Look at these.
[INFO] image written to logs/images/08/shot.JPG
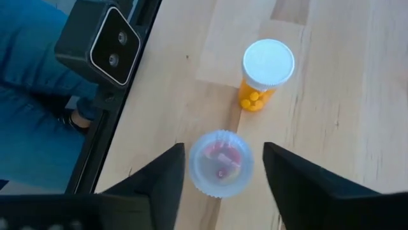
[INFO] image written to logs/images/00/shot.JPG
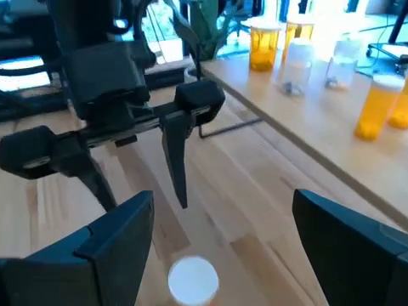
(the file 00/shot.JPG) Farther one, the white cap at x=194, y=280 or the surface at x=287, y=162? The surface at x=287, y=162.
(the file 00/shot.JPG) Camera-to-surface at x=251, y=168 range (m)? Roughly 0.468 m.
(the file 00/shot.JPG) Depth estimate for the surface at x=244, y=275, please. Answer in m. Roughly 0.317 m.
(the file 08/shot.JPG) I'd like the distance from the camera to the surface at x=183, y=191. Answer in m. Roughly 0.151 m.
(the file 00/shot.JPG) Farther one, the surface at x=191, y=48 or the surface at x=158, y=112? The surface at x=191, y=48.
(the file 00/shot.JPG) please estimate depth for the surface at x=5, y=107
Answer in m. Roughly 0.594 m.
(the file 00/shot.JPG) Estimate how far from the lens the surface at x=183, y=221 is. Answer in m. Roughly 0.378 m.
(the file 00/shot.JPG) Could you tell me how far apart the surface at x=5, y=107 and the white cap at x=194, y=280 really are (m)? Roughly 0.591 m.
